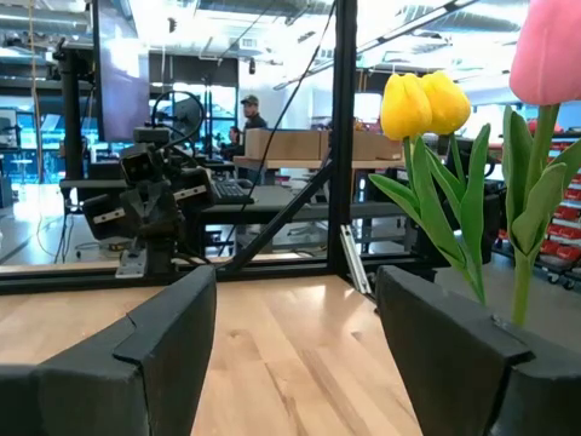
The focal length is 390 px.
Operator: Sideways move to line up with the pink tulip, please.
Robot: Something like 11.5 cm right.
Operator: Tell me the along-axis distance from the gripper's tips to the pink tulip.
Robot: Looks like 7.5 cm.
